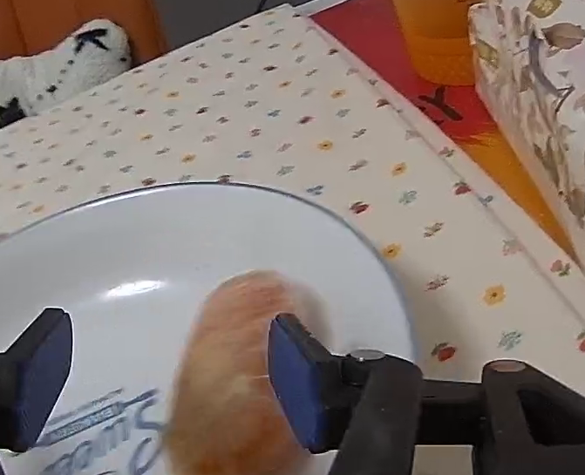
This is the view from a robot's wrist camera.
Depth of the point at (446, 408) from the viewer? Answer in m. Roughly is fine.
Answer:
0.09 m.
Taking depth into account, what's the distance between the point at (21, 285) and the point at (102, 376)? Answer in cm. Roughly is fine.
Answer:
6 cm.
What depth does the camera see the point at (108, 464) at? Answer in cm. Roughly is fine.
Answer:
19 cm.
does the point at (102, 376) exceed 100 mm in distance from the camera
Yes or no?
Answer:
Yes.
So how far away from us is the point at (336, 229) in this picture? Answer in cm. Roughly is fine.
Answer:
20 cm.
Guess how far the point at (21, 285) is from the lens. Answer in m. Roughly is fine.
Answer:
0.24 m.
